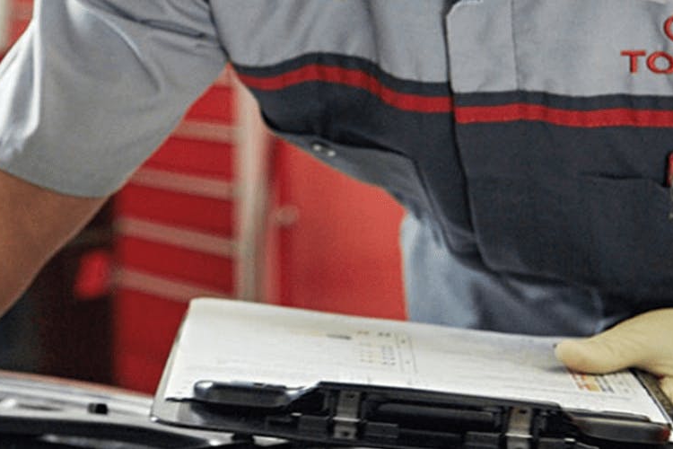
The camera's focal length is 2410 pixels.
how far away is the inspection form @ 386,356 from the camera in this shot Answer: 4.0 feet.
